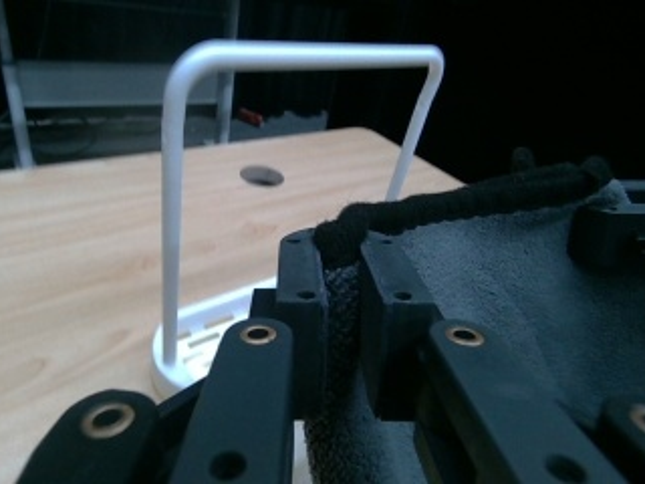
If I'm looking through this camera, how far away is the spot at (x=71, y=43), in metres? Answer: 1.648 metres.
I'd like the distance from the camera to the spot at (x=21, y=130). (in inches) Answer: 53.2 inches.
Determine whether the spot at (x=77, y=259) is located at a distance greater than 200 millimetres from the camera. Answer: Yes.
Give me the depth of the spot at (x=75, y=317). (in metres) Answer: 0.275 metres.
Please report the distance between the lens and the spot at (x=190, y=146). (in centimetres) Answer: 188.8 centimetres.
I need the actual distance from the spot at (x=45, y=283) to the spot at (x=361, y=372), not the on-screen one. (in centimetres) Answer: 28.3 centimetres.
